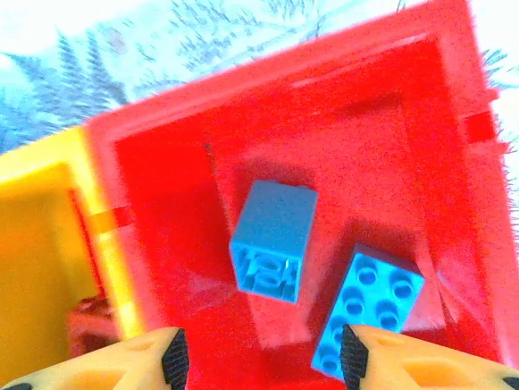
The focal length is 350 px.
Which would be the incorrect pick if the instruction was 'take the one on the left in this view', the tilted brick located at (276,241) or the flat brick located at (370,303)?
The flat brick
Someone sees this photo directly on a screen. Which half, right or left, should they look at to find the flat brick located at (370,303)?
Right
